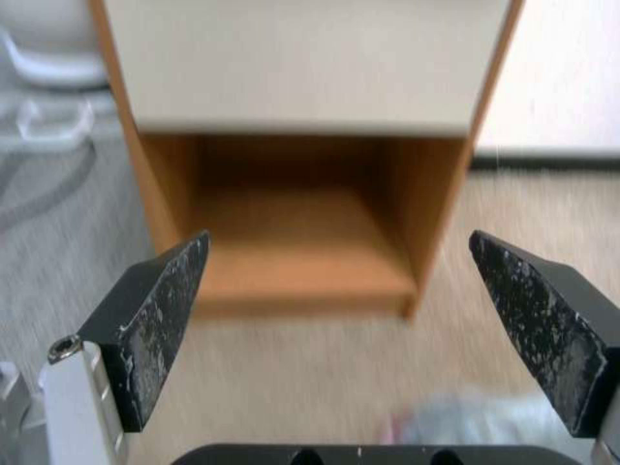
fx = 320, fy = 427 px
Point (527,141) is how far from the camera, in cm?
80.0 cm

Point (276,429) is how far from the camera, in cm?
43.0 cm

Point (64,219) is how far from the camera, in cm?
62.4 cm

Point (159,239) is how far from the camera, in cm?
40.1 cm

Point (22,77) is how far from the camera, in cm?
93.4 cm

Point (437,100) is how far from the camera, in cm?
33.0 cm

